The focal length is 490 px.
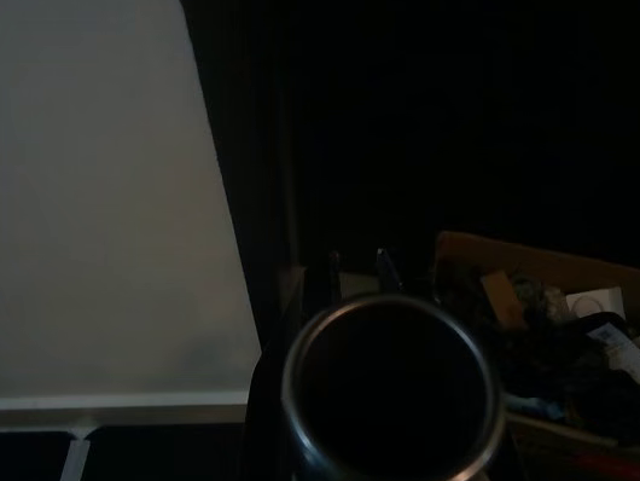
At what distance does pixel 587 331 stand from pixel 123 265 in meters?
0.575

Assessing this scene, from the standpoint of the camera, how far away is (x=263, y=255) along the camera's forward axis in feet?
1.443

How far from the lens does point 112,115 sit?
354mm

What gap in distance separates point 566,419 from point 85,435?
703 millimetres

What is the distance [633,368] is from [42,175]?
0.665m

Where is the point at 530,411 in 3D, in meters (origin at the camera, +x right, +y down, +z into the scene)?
(0.271, 0.219, 0.616)

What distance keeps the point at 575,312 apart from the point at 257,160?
547 mm

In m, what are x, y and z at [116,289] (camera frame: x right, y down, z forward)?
(-0.216, 0.052, 0.518)

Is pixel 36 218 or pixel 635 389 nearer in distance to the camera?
pixel 36 218

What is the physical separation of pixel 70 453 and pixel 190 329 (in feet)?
1.245

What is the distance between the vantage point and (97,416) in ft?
2.495

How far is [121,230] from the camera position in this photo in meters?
0.449

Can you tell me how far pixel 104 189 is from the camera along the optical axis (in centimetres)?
41.1

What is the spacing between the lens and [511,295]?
0.683 metres

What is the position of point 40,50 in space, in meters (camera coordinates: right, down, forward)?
(-0.185, -0.126, 0.316)

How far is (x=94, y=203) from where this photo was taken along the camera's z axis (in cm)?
42.5

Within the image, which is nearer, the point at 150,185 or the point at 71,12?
the point at 71,12

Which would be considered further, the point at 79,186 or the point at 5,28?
the point at 79,186

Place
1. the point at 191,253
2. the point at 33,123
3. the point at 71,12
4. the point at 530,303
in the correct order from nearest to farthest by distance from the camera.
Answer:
the point at 71,12 → the point at 33,123 → the point at 191,253 → the point at 530,303

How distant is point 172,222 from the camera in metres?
0.438

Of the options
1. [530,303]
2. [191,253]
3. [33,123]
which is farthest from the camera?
[530,303]

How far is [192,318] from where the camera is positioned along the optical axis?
1.815 ft

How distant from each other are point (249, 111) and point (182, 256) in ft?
0.643
